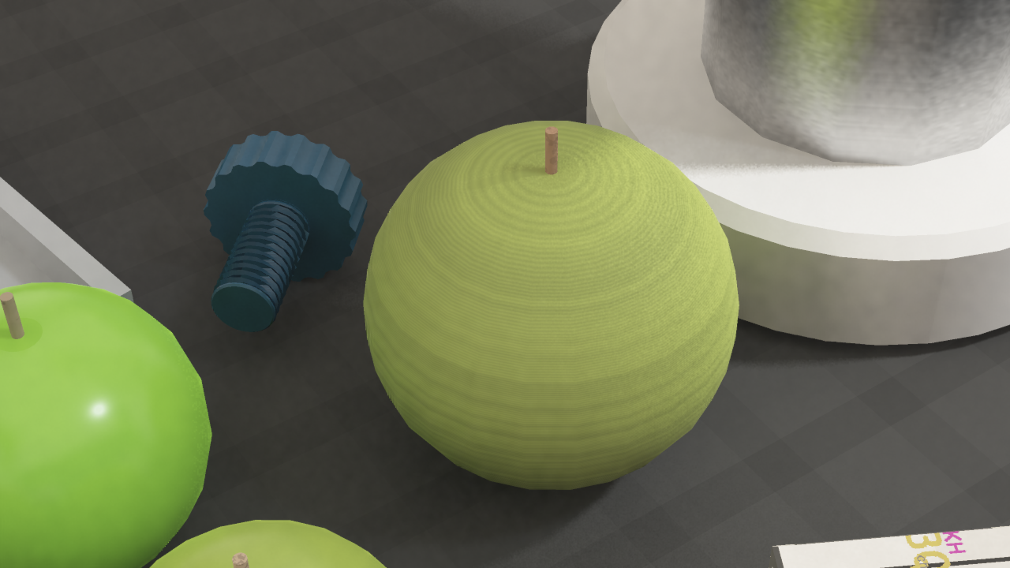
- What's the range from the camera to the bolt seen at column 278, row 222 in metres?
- about 0.396 meters
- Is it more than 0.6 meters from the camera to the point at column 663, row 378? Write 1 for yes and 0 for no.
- 0
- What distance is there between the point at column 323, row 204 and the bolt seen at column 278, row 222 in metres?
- about 0.012 meters
